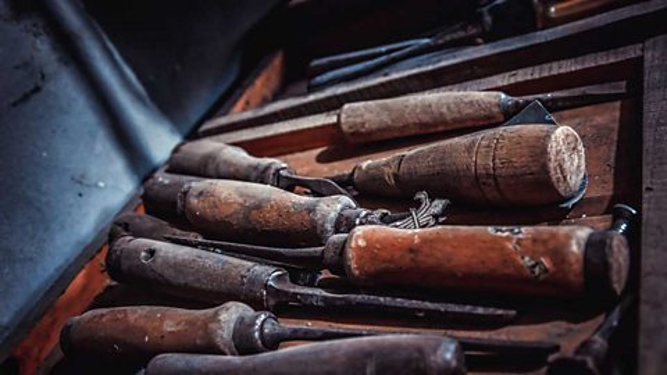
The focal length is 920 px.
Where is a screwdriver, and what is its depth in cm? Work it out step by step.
Location: (223, 335)
Edges: (64, 327), (556, 347)
Size in pixels = sqrt((556 - 64)^2 + (347 - 327)^2) = 492 px
True size: about 25.0 cm
Distance = focal length * true size / size in pixels = 920 * 25.0 / 492 = 46.7 cm
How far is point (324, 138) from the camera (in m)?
0.651
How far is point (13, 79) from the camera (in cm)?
66.3
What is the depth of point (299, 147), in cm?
66.7
